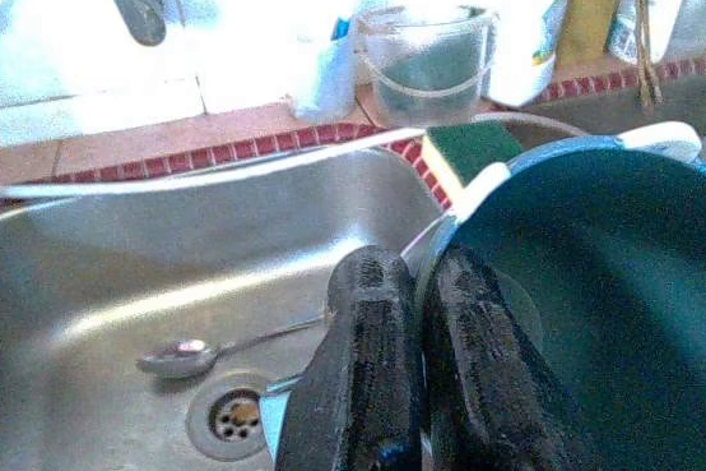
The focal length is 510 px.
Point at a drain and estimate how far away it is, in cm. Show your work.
Pixel: (224, 430)
Edges: (222, 460), (232, 371)
Size in the image = √((232 - 222)² + (460 - 371)²) = 90 px
Physical size ≈ 7.9 cm
Distance from the camera = focal length · physical size / size in the image = 510 · 7.9 / 90 = 44.8 cm
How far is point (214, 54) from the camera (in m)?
0.473
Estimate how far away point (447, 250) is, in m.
0.083
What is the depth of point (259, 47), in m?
0.483
